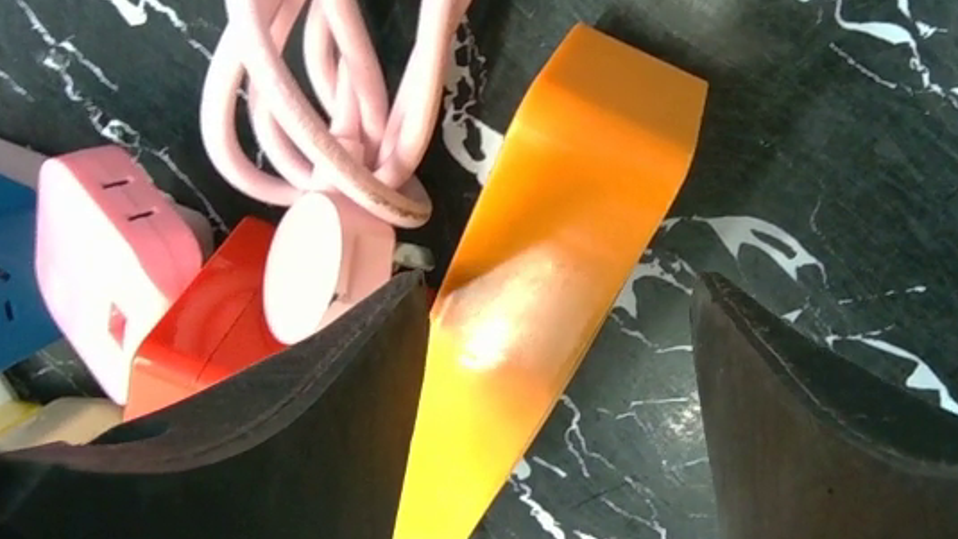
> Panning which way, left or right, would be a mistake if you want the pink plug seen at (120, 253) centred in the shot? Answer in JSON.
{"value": "right"}
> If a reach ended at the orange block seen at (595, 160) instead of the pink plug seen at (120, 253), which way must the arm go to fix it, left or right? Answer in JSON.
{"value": "left"}
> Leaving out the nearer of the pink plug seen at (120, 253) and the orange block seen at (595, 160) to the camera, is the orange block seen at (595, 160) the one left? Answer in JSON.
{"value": "no"}
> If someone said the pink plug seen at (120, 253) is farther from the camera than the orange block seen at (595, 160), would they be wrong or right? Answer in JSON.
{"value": "right"}
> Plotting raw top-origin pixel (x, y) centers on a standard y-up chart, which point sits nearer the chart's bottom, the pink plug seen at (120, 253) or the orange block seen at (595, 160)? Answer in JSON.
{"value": "the orange block"}
